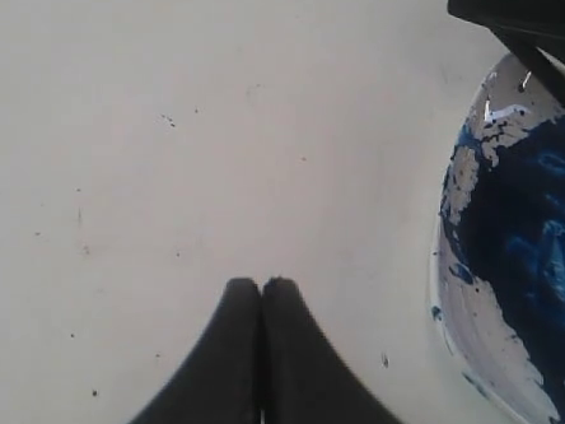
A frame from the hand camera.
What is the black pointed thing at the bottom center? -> It looks like the tip of the gripper.
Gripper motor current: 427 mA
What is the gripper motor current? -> 427 mA
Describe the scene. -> A pale, off-white surface scattered with small dark specks fills most of the view. At the right edge is part of a white dish with dark blue patches inside, and a black object pokes in at the top right. A black gripper tip shows at the bottom.
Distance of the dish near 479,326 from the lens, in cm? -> 27.1 centimeters
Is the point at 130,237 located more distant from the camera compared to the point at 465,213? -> No
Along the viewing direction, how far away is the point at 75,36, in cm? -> 31.3 centimeters
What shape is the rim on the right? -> The visible part of the rim is curved.
